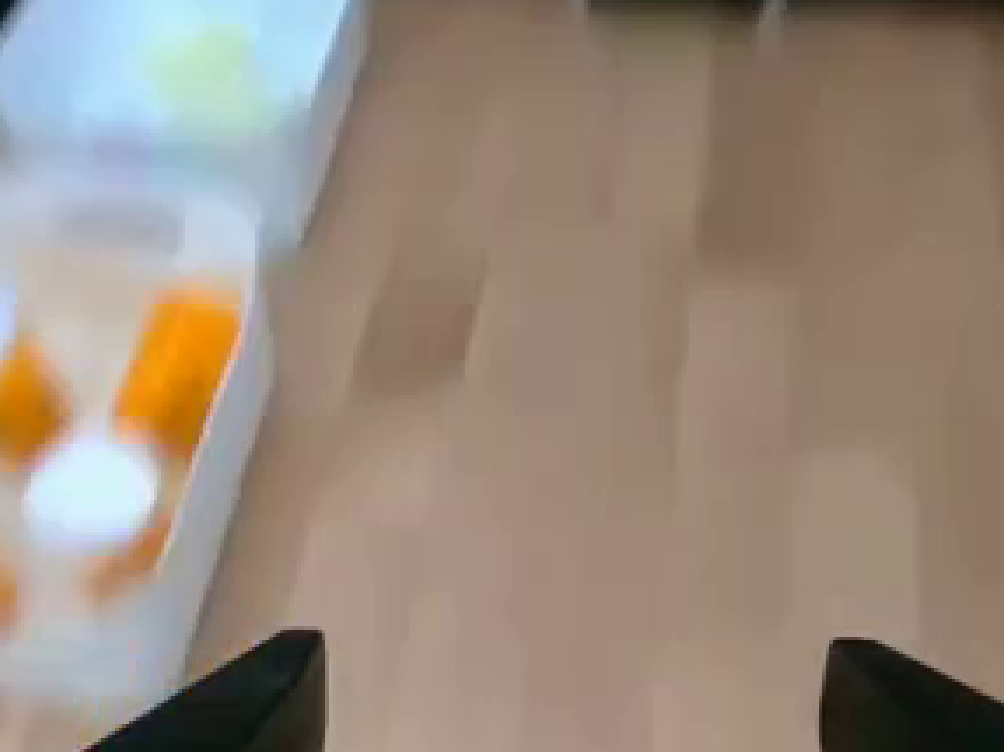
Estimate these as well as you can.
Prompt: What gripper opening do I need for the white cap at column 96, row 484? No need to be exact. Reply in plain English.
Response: Probably around 45 mm.

